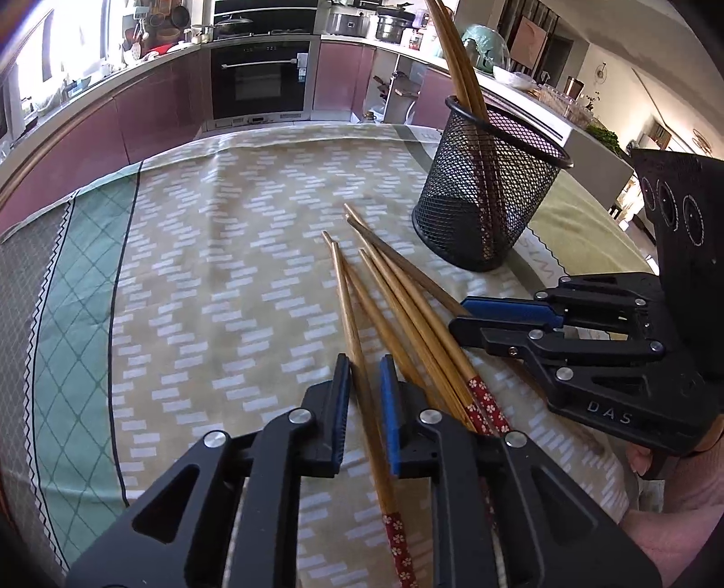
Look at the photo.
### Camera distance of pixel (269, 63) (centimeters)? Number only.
146.5

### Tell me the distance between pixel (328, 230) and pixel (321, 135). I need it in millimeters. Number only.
131

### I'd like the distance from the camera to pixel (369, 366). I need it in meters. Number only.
0.131

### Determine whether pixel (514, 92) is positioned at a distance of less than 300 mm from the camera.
No.

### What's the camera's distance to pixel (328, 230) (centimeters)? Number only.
18.2

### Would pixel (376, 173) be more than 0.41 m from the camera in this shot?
No.

